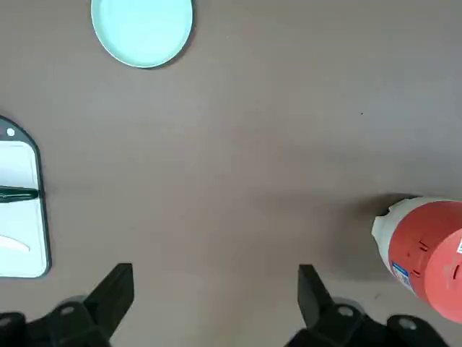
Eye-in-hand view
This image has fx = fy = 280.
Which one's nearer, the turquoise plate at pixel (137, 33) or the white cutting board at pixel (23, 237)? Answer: The turquoise plate
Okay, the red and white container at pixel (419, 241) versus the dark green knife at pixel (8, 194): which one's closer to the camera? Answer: The red and white container
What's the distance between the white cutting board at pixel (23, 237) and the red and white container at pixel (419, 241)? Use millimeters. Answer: 768 mm
